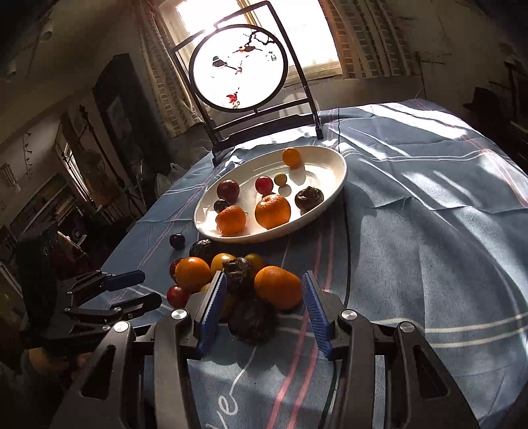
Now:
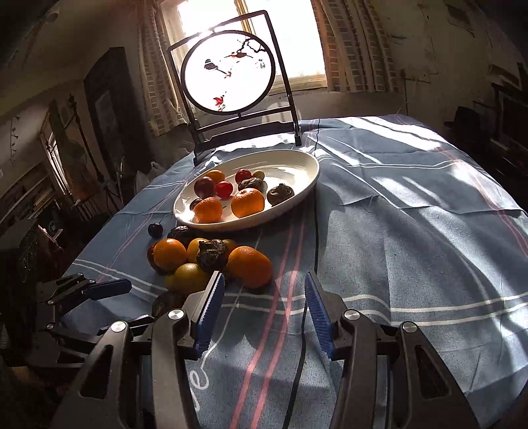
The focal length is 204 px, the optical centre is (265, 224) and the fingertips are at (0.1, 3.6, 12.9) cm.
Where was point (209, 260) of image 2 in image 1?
[233, 284]
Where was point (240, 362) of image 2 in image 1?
[269, 389]
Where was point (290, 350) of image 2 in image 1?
[320, 377]
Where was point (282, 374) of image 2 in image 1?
[312, 401]
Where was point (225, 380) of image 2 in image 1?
[255, 407]
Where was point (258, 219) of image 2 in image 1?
[285, 230]
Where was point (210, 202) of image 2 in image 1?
[232, 212]
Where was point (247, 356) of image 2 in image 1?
[277, 383]
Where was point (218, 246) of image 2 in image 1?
[243, 266]
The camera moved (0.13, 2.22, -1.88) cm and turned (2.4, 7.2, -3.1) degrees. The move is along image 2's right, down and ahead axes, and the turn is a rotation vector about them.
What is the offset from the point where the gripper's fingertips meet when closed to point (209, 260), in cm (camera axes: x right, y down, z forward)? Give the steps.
Match in image 1: (233, 284)
Lens distortion: small
With the camera's turn undone = (233, 284) rotated by (-2.4, -7.2, 3.1) degrees = (202, 293)
Disparity in y = 293 - 260 = 33 px
Pixels from centre = 293 - 224 = 69 px
Depth = (focal length * move down - pixels from centre * move ahead) / disparity = (204 * 2.22 - 69 * (-1.88)) / 33 = (452.88 - (-129.72)) / 33 = 582.6 / 33 = 17.7 cm
Right of the camera ~ -5.1 cm
Down from the camera ~ 3.3 cm
Offset = (right, down, depth) - fingertips = (-5.1, 3.3, 17.7) - (0.1, 3.6, 12.9) = (-5.2, -0.3, 4.8) cm
If I closed now, would that point be between the fingertips? no
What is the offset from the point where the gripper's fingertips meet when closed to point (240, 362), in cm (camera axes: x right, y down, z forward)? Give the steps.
Match in image 1: (269, 389)
Lens distortion: too large to triangulate
Depth ~ 12.4 cm
Right of the camera ~ -1.9 cm
Down from the camera ~ 10.1 cm
Offset = (right, down, depth) - fingertips = (-1.9, 10.1, 12.4) - (0.1, 3.6, 12.9) = (-2.0, 6.5, -0.5) cm
If I closed now, would that point be between the fingertips? no
